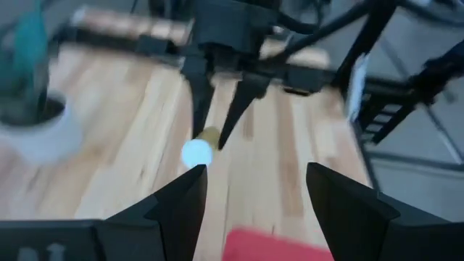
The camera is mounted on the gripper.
Sideways distance, fingertips to the white cap (cm)? 4.5cm to the left
Tell me how much farther the gripper must advance to line up with the white cap. Measure in cm. approx. 10.7cm
